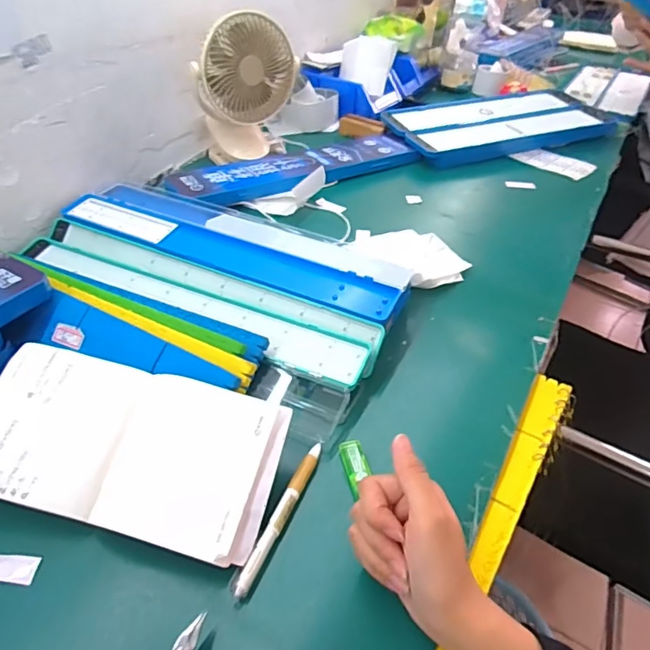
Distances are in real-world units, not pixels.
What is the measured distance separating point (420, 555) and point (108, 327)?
13.30 inches

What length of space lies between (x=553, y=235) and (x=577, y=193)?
17.7 centimetres

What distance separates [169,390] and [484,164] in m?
0.726

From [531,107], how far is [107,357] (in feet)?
3.327

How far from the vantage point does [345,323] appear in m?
0.522

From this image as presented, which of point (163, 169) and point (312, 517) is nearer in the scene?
point (312, 517)

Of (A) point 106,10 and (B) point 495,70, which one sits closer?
(A) point 106,10

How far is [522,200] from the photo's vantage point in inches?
32.34

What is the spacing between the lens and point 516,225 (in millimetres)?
761

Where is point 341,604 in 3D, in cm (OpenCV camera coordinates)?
(1.1, 19.2, 35.2)

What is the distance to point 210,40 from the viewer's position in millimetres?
706

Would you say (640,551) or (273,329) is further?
(640,551)

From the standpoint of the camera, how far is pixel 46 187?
0.633 metres

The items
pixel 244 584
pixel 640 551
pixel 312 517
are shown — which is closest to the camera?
pixel 244 584

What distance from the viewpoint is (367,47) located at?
1007 millimetres

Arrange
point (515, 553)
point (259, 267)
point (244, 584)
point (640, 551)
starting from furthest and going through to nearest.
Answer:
1. point (515, 553)
2. point (640, 551)
3. point (259, 267)
4. point (244, 584)

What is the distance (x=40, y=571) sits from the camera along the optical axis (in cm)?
36.1

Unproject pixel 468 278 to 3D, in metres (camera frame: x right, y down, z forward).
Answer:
(0.181, -0.059, 0.648)

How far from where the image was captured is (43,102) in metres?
0.586

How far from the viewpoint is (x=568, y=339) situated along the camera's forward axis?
108.3 cm

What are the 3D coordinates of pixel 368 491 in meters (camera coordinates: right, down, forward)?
(0.027, 0.107, 0.329)

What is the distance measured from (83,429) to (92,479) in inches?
1.63

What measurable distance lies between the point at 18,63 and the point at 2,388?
1.217 feet
